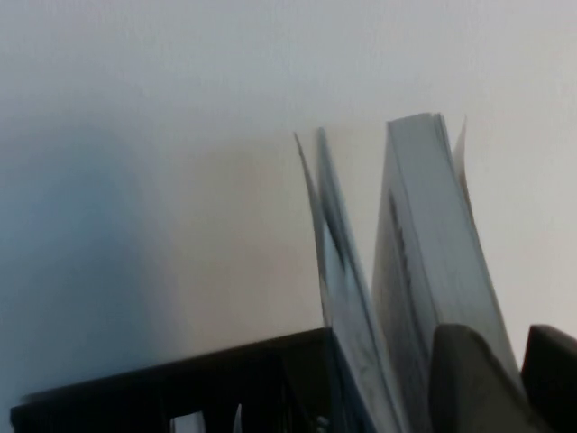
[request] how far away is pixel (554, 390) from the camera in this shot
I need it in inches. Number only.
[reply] 3.9
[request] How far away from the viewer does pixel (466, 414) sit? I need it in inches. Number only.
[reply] 3.0
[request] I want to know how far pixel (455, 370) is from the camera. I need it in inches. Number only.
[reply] 3.6
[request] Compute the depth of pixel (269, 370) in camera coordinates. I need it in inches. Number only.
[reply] 15.3
